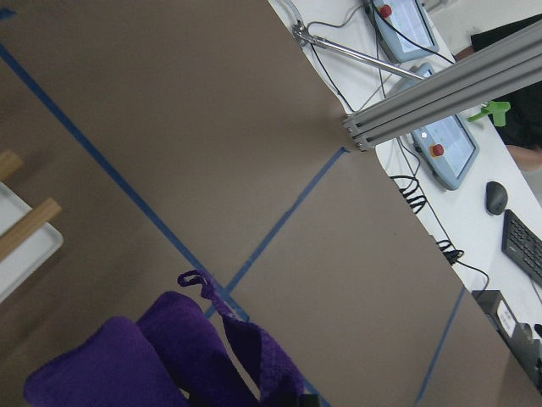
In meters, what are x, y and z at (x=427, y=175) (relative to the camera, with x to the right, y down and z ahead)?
(0.397, -0.076, 1.005)

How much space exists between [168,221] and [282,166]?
20.6cm

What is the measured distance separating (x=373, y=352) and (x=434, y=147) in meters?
0.564

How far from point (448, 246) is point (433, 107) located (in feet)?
1.414

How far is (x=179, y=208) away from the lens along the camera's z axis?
1.647ft

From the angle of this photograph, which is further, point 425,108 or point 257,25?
point 257,25

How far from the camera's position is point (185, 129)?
1.736ft

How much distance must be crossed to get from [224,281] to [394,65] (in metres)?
0.771

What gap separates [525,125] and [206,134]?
49.99 inches

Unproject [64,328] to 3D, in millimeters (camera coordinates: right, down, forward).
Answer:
(-213, 126, 405)

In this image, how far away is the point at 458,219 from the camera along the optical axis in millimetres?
1047

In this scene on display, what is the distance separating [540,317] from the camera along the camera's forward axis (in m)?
1.199

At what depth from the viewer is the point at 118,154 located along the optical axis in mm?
472

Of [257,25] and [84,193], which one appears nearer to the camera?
[84,193]

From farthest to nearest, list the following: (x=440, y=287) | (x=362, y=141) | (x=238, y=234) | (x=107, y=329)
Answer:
(x=440, y=287)
(x=362, y=141)
(x=238, y=234)
(x=107, y=329)

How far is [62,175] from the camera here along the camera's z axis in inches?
17.02

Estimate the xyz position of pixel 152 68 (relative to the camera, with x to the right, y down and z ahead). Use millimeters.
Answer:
(-157, -181, 518)

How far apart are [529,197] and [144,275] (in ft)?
4.403

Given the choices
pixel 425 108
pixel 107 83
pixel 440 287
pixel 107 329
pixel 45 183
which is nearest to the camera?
pixel 107 329

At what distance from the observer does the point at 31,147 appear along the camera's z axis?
42.0 cm

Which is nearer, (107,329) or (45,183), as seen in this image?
(107,329)

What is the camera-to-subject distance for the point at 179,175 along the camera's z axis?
1.676 ft

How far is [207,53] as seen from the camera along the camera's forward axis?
1.872 feet
